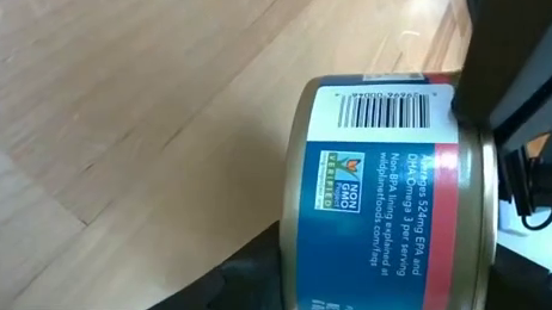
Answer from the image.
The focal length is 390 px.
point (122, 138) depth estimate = 10.4 cm
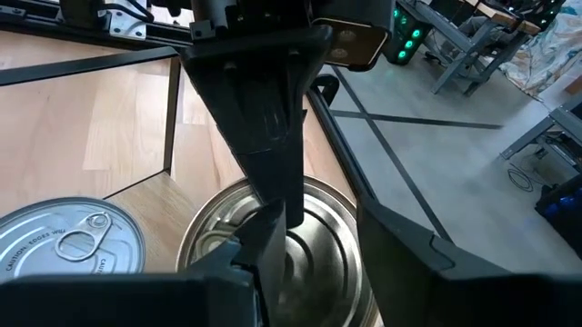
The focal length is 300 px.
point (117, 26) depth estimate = 48.7 cm
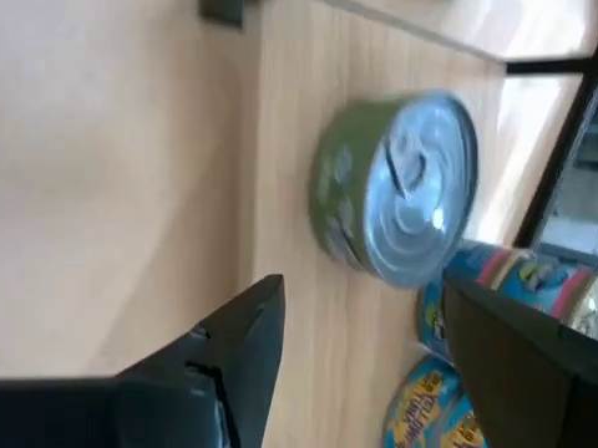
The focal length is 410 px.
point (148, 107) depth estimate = 16.6 cm
